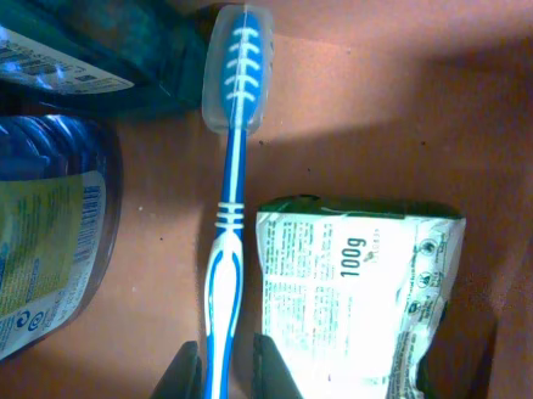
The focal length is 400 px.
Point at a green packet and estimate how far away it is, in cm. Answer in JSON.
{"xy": [362, 256], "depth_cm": 10.5}
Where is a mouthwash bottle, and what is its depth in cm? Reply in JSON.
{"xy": [101, 58], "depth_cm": 8.5}
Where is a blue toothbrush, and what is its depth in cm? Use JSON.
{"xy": [242, 73], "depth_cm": 10.9}
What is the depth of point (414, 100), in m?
0.13
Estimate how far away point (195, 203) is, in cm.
14.7
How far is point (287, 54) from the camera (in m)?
0.13
